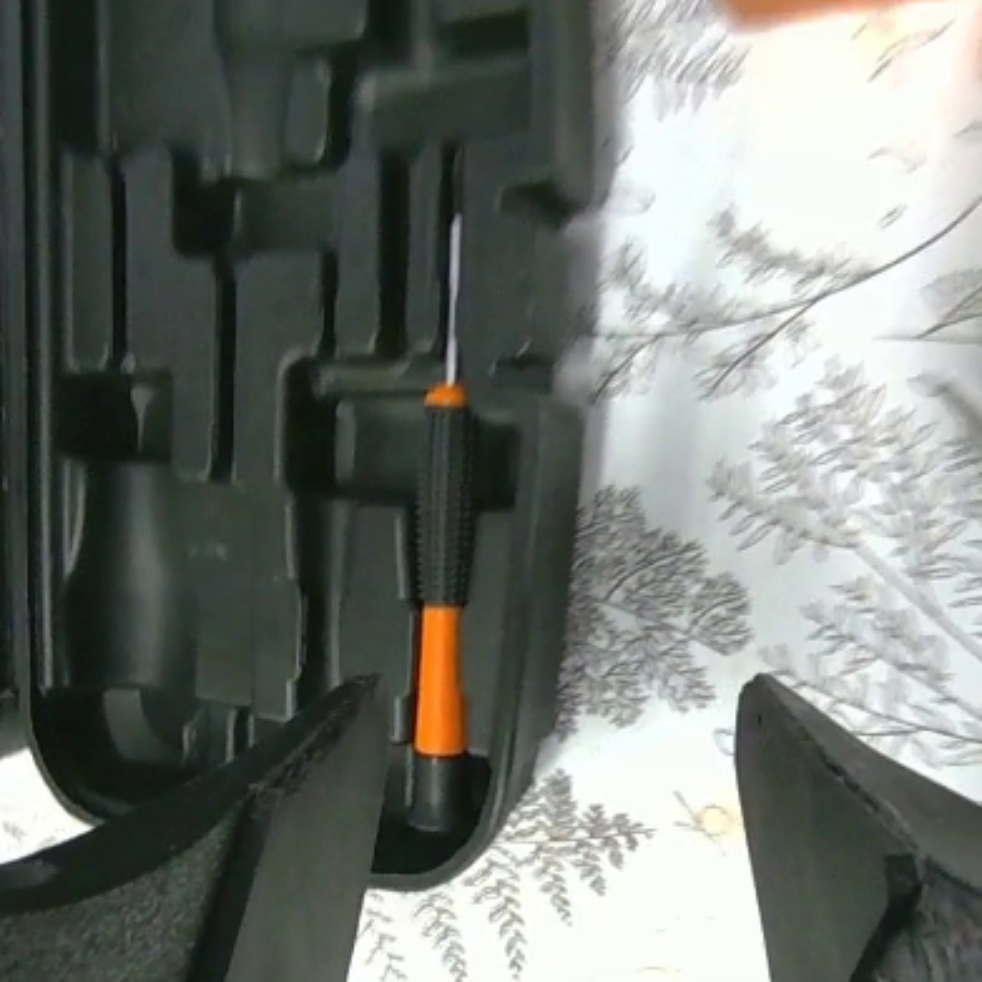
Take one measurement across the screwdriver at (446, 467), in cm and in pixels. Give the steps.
True size ≈ 13.0 cm
Edges: (438, 830), (453, 217)
Size in the image = √((453 - 438)² + (830 - 217)²) = 613 px
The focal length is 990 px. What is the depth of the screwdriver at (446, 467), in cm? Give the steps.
Distance = focal length · true size / size in the image = 990 · 13.0 / 613 = 21.0 cm
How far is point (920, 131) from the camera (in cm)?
18.9
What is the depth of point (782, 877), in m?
0.119
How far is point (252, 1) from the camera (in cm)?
22.6
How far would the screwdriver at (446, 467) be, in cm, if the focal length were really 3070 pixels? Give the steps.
Distance = focal length · true size / size in the image = 3070 · 13.0 / 613 = 65.1 cm
